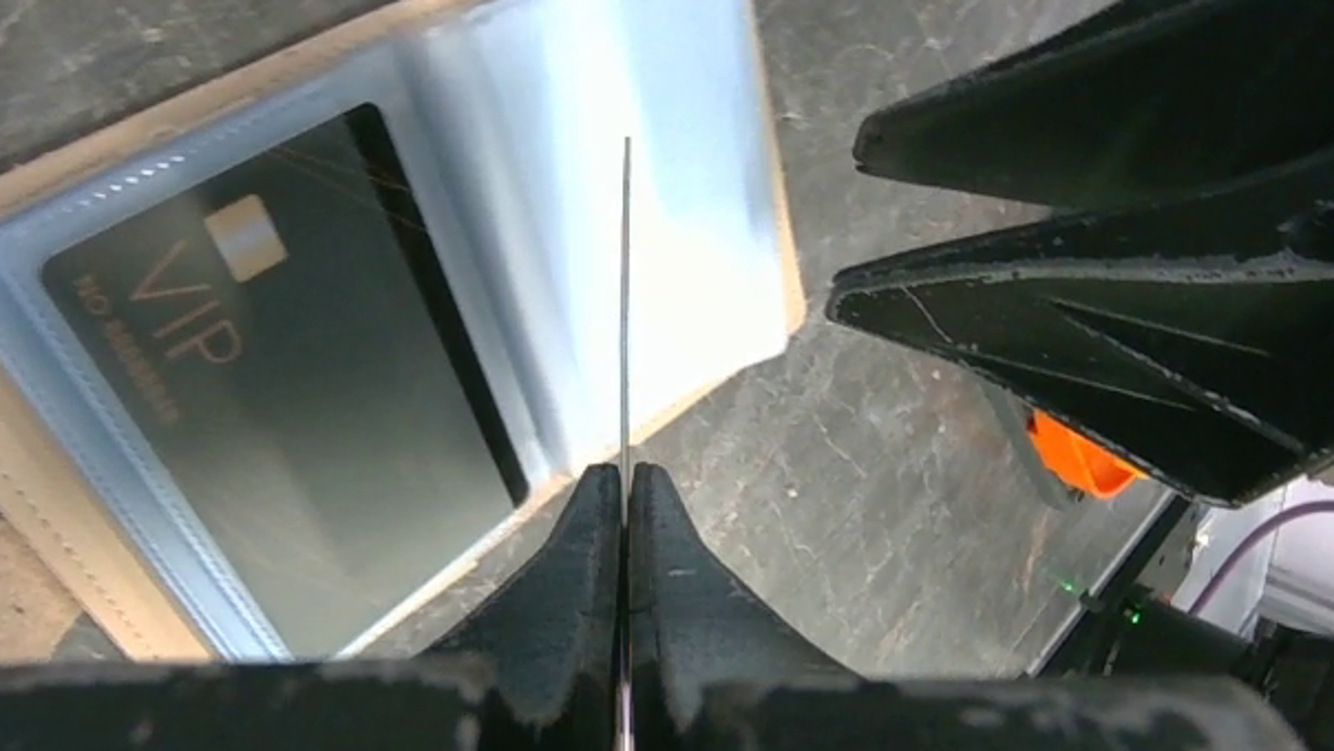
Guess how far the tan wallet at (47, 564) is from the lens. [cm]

13.8 cm

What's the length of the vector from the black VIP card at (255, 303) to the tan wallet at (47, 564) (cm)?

4.8 cm

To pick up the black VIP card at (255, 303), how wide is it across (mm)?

52 mm

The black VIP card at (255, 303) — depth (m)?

0.145 m

